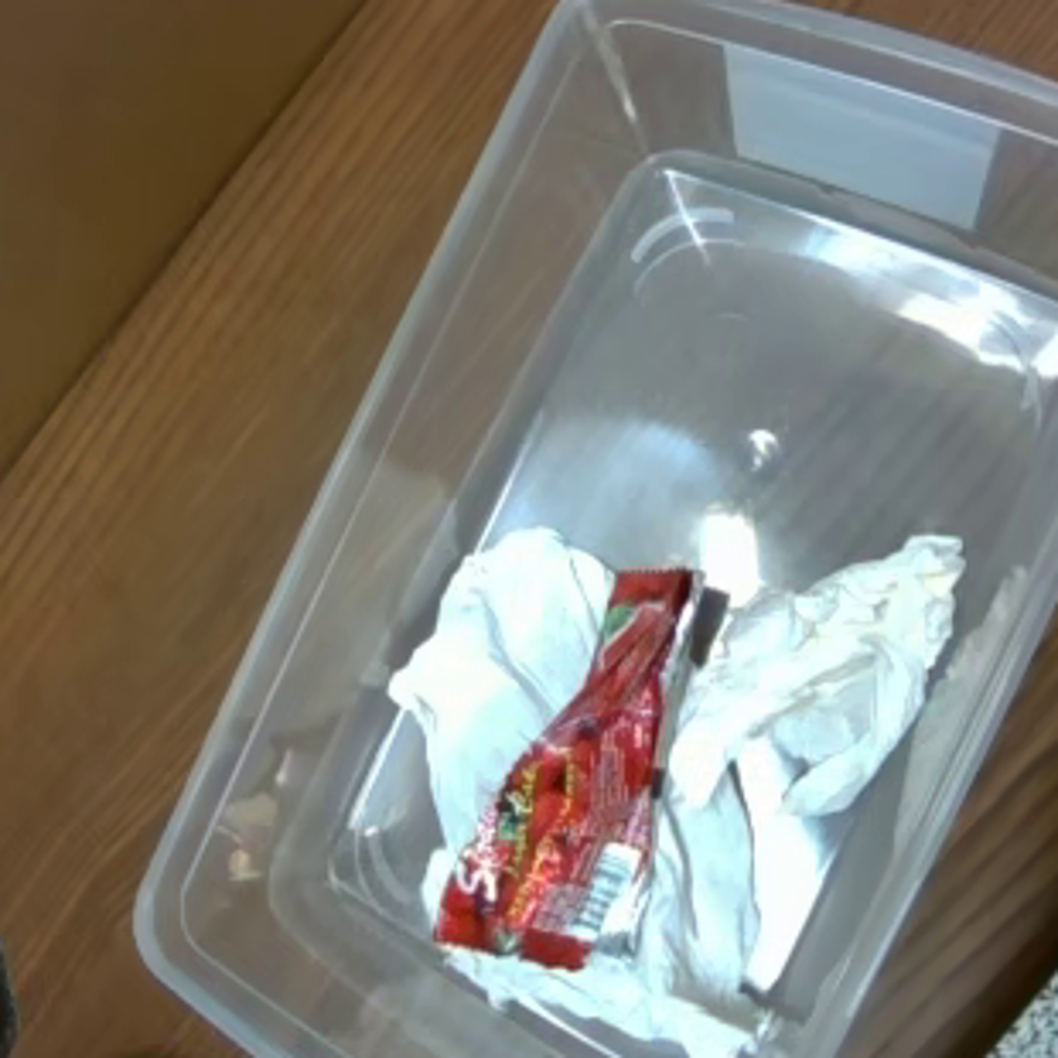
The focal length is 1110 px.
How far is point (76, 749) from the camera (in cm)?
45.7
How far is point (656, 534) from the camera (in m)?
0.40
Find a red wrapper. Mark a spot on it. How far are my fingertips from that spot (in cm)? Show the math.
Where the fingertips would meet: pixel (530, 968), depth ~ 9.5 cm
Red wrapper: pixel (578, 790), depth ~ 34.5 cm
Ahead = object depth - fingertip depth = 34.5 - 9.5 = 25.0 cm
Right of the fingertips ~ 1.4 cm
Down from the fingertips ~ 3.6 cm
Straight-line distance = sqrt(ahead**2 + right**2 + down**2) = sqrt(25.0**2 + 1.4**2 + 3.6**2) = 25.3 cm
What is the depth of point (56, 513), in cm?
47.4
